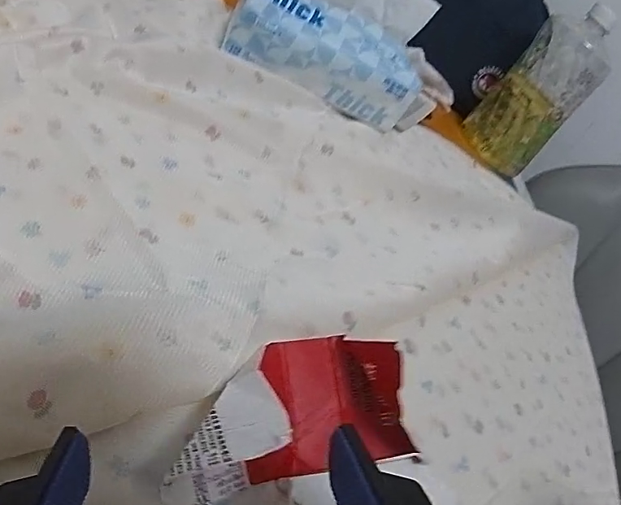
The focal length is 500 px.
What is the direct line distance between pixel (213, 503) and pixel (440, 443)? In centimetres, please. Around 11.6 centimetres
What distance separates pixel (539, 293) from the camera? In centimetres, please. Around 38.6 centimetres
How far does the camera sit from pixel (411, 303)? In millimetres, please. Around 256 millimetres
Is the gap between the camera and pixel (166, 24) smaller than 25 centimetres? Nope
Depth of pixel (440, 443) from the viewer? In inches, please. Around 8.3 inches
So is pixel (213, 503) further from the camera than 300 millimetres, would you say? Nope
